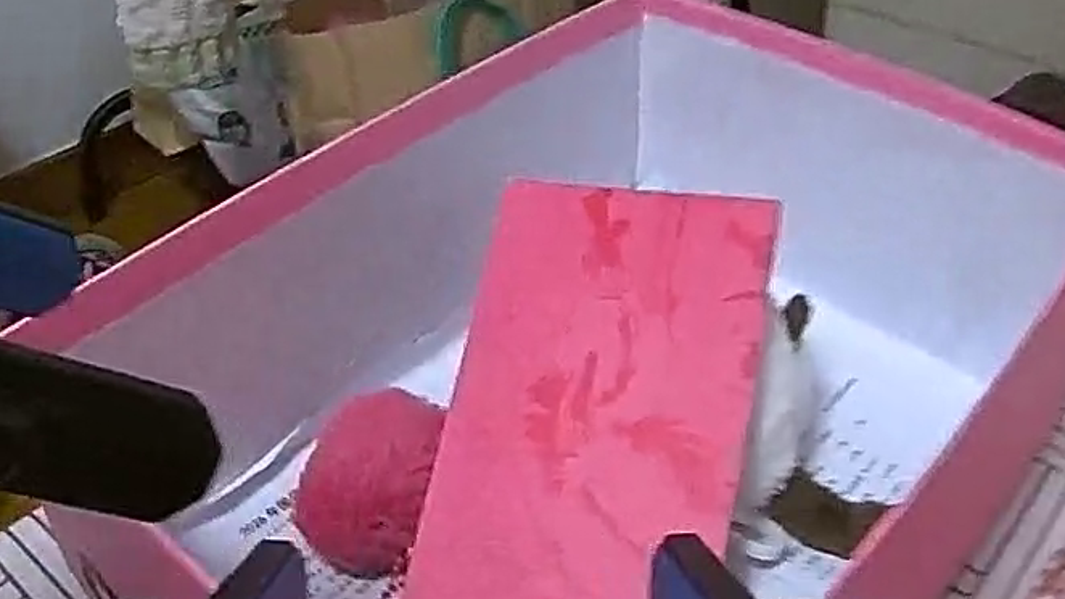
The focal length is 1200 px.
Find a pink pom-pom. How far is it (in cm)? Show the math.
Position in the image: (359, 501)
Endpoints: (340, 569), (388, 389)
Size in the image = √((388 - 340)² + (569 - 389)²) = 186 px
Real size ≈ 5.9 cm
Distance = focal length × real size / size in the image = 1200 × 5.9 / 186 = 38.1 cm
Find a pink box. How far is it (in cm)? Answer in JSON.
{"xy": [949, 232], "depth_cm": 40.0}
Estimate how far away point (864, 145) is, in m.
0.410
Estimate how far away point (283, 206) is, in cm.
35.9
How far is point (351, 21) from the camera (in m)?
1.294
